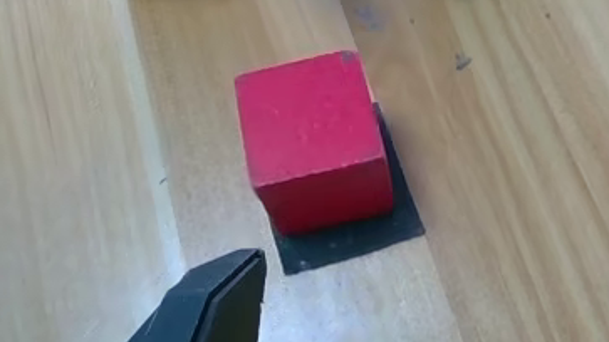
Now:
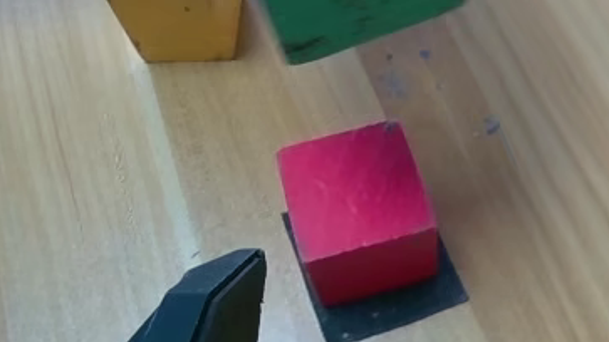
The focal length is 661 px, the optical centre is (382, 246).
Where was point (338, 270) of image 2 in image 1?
[292, 197]
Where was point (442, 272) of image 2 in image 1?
[399, 204]
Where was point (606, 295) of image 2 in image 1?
[561, 234]
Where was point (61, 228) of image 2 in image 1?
[35, 151]
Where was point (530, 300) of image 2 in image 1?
[486, 236]
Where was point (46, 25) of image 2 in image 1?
out of view
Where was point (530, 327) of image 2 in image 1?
[483, 262]
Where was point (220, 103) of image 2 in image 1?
[194, 31]
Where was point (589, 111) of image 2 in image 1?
[562, 49]
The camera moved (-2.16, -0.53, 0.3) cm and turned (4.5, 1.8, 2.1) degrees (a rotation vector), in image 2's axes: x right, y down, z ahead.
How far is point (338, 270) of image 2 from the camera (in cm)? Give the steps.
In image 1: (292, 197)
Lens distortion: small
Corrected for the turn = (292, 197) rotated by (-4.5, -1.8, -2.1) degrees = (270, 253)
Shift in x = 270 - 338 = -68 px
Pixels from centre = 270 - 382 = -112 px
Depth = (focal length · move right - pixels from centre · move ahead) / shift = (661 · (-2.16) - (-112) · 0.3) / (-68) = (-1427.76 - (-33.6)) / (-68) = -1394.16 / (-68) = 20.5 cm
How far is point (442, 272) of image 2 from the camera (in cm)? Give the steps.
In image 1: (399, 204)
Lens distortion: small
Corrected for the turn = (399, 204) rotated by (-4.5, -1.8, -2.1) degrees = (378, 256)
Shift in x = 378 - 442 = -64 px
Pixels from centre = 378 - 382 = -4 px
Depth = (focal length · move right - pixels from centre · move ahead) / shift = (661 · (-2.16) - (-4) · 0.3) / (-64) = (-1427.76 - (-1.2)) / (-64) = -1426.56 / (-64) = 22.3 cm
